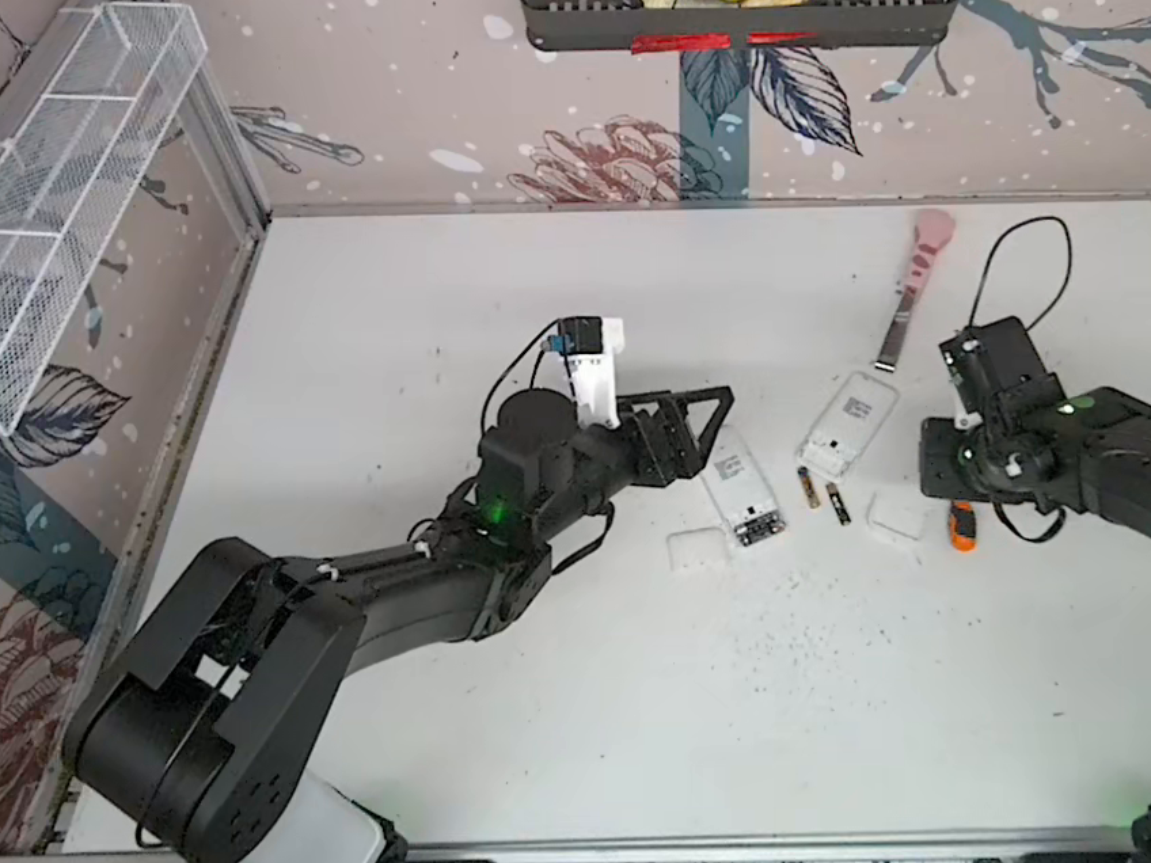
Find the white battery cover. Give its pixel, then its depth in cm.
(702, 547), 93.9 cm
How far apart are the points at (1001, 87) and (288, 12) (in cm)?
81.2
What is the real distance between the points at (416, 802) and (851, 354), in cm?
60.0
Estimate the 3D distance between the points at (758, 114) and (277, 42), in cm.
55.3
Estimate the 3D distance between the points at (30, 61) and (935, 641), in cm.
94.6
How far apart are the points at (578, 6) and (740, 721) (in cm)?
66.7
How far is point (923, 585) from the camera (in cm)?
92.2
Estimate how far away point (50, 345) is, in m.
0.716
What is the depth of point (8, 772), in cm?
82.5
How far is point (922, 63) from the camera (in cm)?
113.8
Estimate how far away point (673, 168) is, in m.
1.243
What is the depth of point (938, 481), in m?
0.820
